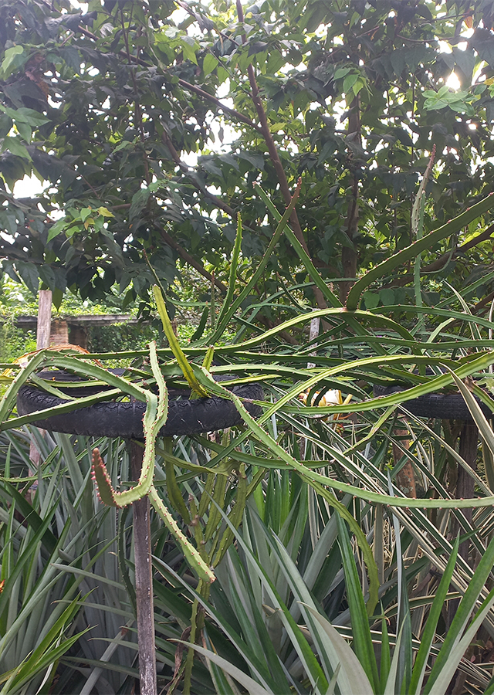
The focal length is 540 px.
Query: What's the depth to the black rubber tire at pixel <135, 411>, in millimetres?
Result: 1226 millimetres.
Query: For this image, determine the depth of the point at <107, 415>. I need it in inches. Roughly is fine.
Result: 48 inches.
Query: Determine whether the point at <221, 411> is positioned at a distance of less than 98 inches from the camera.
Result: Yes.
